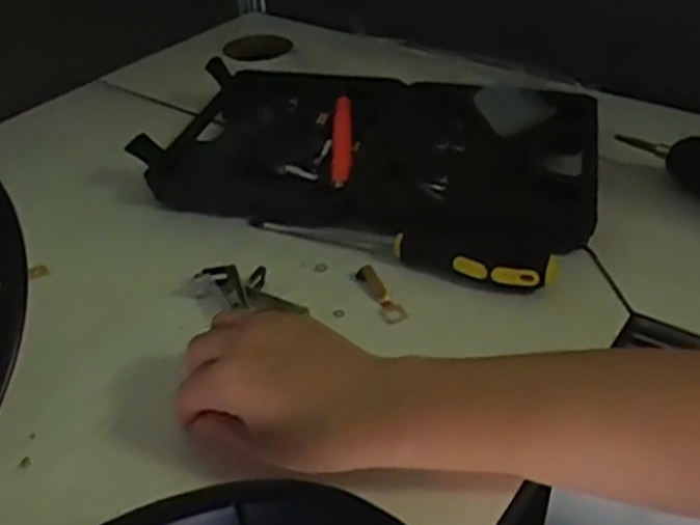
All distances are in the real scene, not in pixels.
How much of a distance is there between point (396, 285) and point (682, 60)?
0.285m

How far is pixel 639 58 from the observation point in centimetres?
58.0

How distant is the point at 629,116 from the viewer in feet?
2.366

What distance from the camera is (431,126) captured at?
24.88 inches

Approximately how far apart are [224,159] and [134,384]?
0.236m

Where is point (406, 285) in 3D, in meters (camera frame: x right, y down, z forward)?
(0.038, 0.016, 0.490)

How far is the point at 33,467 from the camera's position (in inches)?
15.54

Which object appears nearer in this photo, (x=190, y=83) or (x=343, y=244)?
(x=343, y=244)

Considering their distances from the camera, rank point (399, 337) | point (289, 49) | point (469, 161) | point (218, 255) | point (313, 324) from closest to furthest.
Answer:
point (313, 324) → point (399, 337) → point (218, 255) → point (469, 161) → point (289, 49)

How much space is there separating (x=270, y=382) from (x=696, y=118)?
1.678 ft

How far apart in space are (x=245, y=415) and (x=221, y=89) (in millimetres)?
426

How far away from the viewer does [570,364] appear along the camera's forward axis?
0.347m

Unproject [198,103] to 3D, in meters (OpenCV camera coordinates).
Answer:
(-0.144, -0.152, 0.700)

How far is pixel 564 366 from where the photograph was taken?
346mm

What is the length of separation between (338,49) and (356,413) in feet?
1.808

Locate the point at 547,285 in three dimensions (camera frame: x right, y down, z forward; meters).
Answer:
(0.126, 0.015, 0.467)

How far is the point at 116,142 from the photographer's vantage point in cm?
65.5

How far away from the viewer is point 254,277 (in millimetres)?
486

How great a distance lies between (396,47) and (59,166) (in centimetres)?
34.2

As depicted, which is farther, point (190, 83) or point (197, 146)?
point (190, 83)

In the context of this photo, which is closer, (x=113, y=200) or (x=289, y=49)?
(x=113, y=200)

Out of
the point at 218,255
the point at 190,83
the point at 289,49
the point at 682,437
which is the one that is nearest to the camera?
the point at 682,437

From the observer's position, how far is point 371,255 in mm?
512
